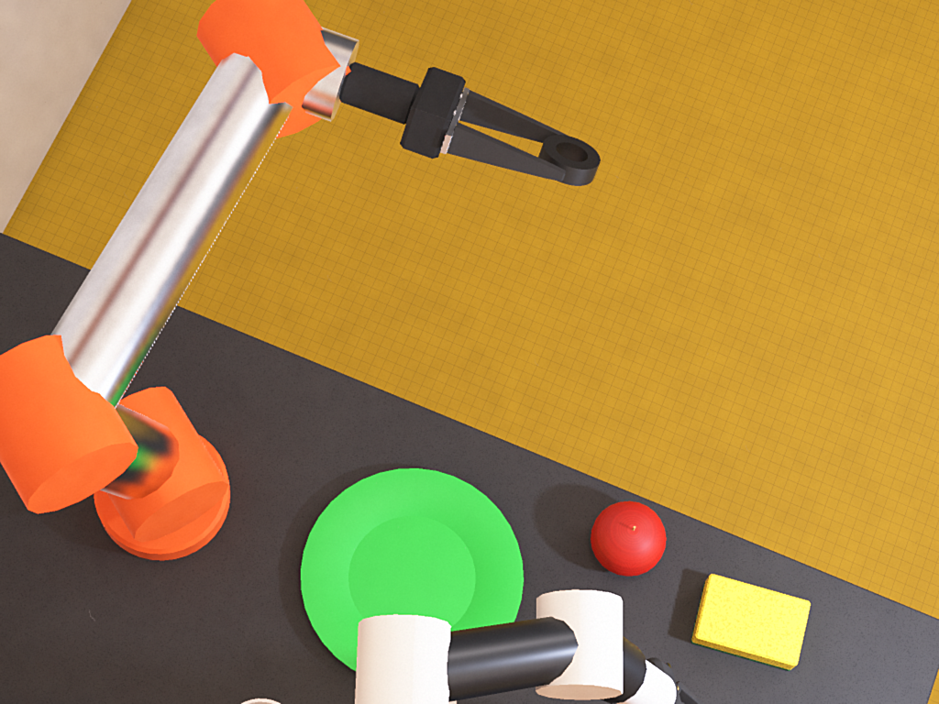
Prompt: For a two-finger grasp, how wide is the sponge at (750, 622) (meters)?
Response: 0.07 m or so.

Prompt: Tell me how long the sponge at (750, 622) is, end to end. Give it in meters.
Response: Around 0.11 m, longest side.

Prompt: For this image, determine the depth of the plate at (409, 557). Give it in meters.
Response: Depth: 1.98 m.

